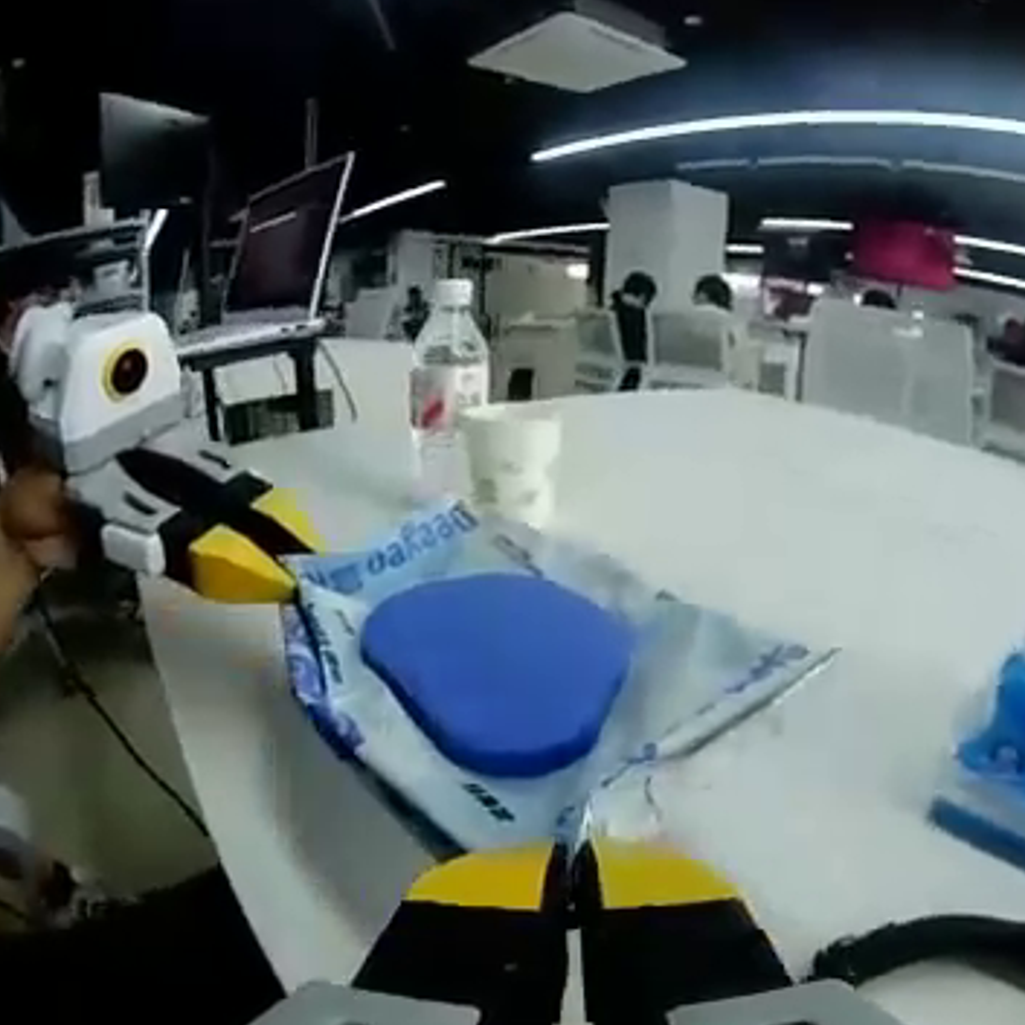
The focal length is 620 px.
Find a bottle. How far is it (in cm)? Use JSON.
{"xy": [451, 381], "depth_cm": 43.3}
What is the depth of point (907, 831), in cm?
18.8
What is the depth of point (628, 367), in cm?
340.5
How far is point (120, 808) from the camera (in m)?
1.01
